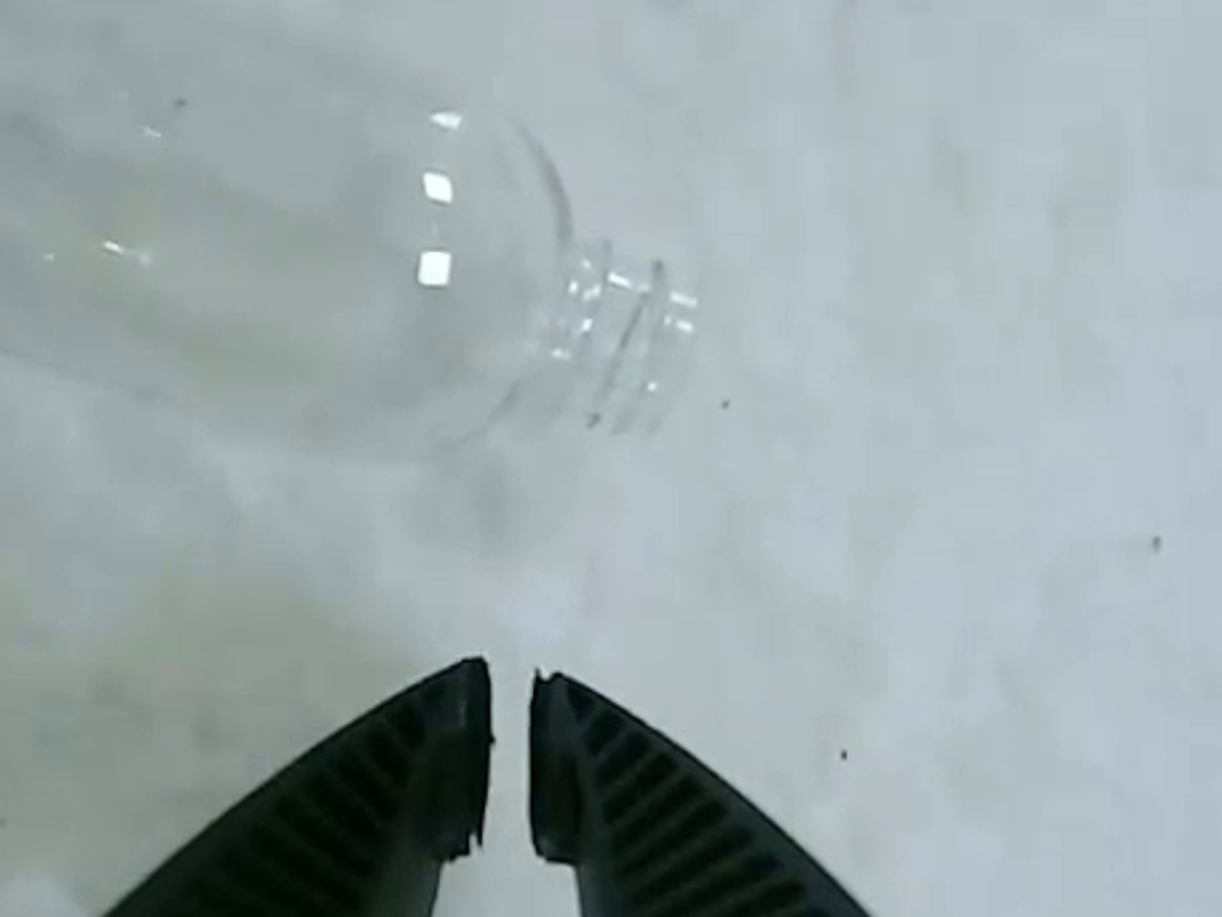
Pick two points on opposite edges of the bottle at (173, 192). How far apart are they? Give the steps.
Actual span ≈ 5.3 cm
Edge pixels: (114, 385), (229, 16)
Apparent span = √((229 − 114)² + (385 − 16)²) = 387 px
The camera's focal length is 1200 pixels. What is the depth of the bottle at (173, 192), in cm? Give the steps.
Depth = focal length × actual span ÷ apparent span = 1200 × 5.3 ÷ 387 = 16.4 cm
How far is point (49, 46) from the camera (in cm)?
15.9
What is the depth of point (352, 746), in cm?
12.1
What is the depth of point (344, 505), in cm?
15.5
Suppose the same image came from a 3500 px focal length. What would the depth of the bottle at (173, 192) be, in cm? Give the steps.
Depth = focal length × actual span ÷ apparent span = 3500 × 5.3 ÷ 387 = 47.9 cm
